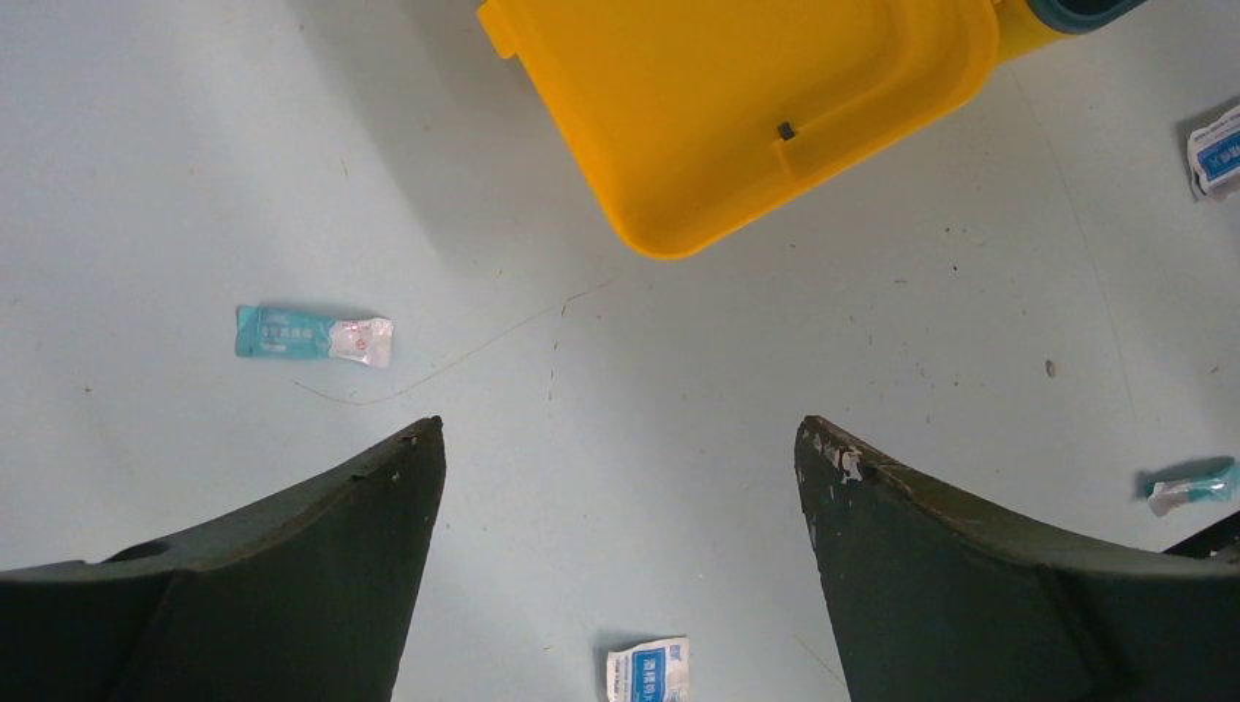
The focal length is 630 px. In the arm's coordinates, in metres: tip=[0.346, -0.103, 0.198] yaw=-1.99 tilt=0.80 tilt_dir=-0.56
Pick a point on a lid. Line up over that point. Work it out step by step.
Lid: pixel (721, 101)
Going straight down, the gripper lands at: (568, 359)
Offset right in the picture ≈ 0.057 m
Offset up in the picture ≈ 0.110 m
Picture right, in the arm's axes = (cos(yaw), sin(yaw)) = (cos(-1.99), sin(-1.99)) = (-0.407, -0.913)
Picture up, in the arm's axes = (-sin(yaw), cos(yaw)) = (0.913, -0.407)
Move = offset right × picture right + offset up × picture up = 0.057 × (-0.407, -0.913) + 0.110 × (0.913, -0.407) = (0.077, -0.097) m
Goal = tip + move = (0.346, -0.103) + (0.077, -0.097) = (0.423, -0.200) m
Distance to move = √(0.077² + (-0.097)²) = 0.124 m
Lined up before moving (within 0.02 m)? 0.124 ≥ 0.02, so no
